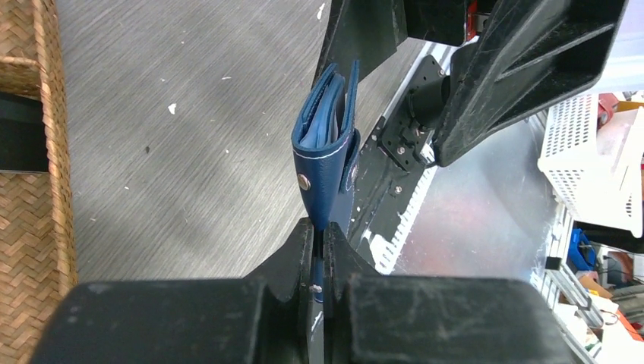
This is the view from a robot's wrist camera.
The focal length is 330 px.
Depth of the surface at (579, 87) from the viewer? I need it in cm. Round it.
Somewhere near 13 centimeters.
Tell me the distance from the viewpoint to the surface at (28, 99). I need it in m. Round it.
It's about 0.23 meters away.
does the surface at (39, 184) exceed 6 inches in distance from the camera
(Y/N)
Y
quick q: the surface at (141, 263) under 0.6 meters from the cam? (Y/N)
Y
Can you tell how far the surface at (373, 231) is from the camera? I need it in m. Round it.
Roughly 0.42 meters.
